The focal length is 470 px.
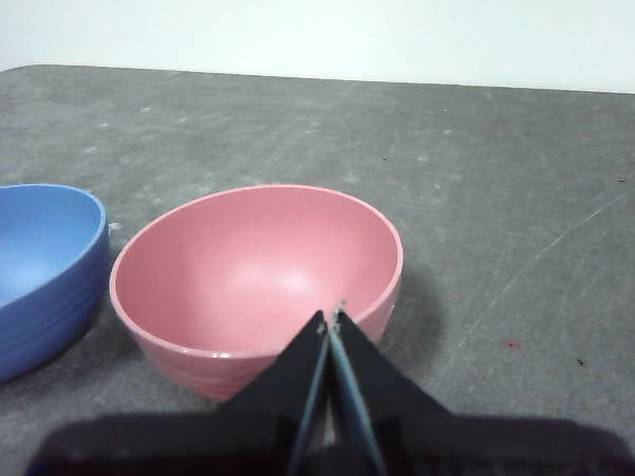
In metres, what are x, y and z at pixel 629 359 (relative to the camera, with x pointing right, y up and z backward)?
(0.180, -0.070, -0.273)

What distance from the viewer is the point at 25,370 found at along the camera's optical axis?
0.868ft

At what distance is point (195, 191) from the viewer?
1.543 feet

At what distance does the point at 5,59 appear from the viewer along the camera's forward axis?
3.155 feet

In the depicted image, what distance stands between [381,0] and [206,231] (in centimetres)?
55.4

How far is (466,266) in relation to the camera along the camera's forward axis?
351 millimetres

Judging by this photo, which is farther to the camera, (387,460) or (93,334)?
(93,334)

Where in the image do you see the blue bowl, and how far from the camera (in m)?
(36, 270), 0.340 m

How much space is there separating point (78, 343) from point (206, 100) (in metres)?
0.49

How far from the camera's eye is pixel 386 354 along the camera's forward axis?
11.29 inches

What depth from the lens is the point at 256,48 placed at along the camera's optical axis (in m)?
0.80

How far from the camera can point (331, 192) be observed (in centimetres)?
30.5

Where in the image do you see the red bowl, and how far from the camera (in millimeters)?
[251,279], 321 millimeters

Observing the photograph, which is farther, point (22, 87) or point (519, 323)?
point (22, 87)

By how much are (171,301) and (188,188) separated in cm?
21.7

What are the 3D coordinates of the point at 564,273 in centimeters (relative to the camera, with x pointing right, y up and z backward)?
(17.7, -2.6, -33.9)

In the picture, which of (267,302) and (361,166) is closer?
(267,302)

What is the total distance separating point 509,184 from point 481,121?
17.4cm

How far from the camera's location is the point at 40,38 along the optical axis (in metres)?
0.91
